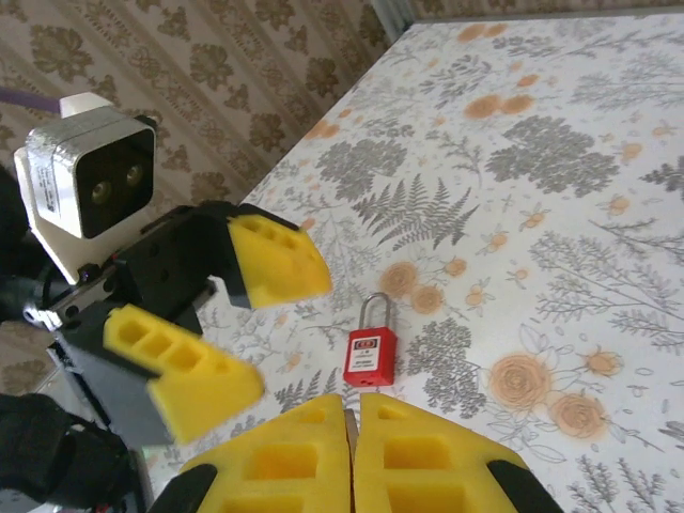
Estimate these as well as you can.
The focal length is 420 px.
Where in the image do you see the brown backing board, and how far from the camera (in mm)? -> not in view
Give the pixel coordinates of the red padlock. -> (372, 358)
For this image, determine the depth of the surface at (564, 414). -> 267 mm
